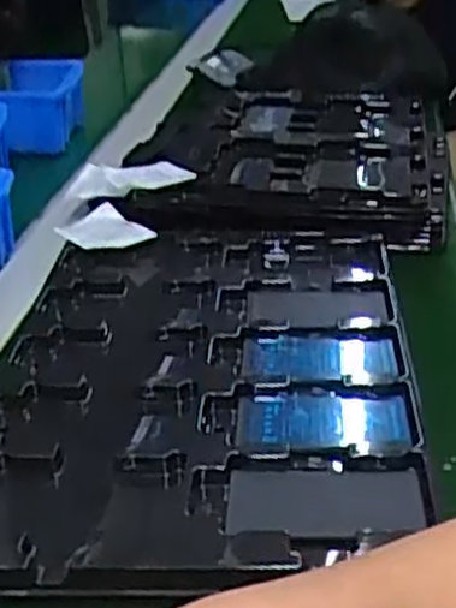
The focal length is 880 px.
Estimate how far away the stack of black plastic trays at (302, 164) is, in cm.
77.4
